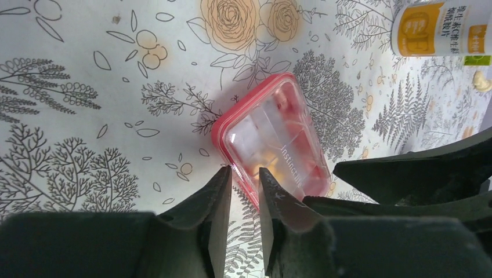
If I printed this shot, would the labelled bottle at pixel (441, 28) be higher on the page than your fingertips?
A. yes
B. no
A
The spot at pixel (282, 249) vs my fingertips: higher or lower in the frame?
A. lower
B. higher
A
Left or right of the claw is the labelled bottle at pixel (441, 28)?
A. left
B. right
B
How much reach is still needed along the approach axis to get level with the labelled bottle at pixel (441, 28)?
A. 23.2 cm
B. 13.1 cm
B
